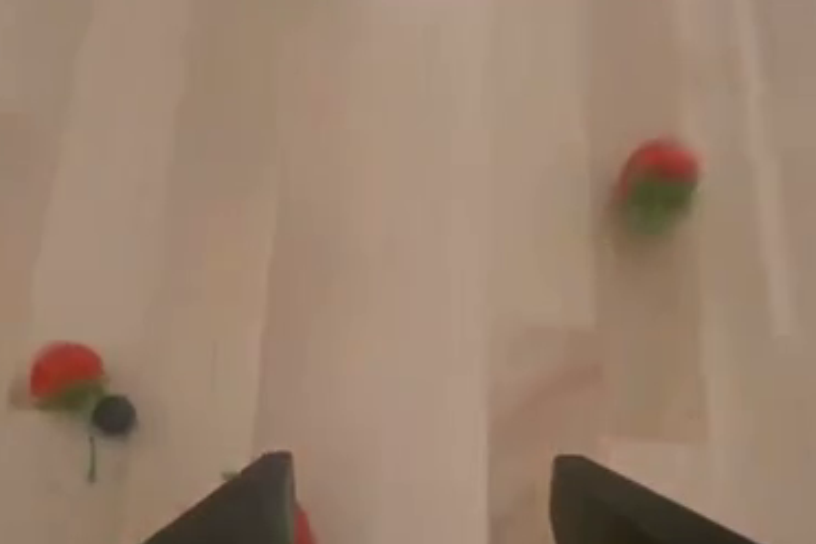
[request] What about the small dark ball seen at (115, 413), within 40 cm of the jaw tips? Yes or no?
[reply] yes
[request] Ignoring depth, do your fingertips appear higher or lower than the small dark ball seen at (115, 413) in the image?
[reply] lower
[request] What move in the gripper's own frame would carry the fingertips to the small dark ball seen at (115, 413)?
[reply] left 9.8 cm; down 5.2 cm; forward 15.4 cm
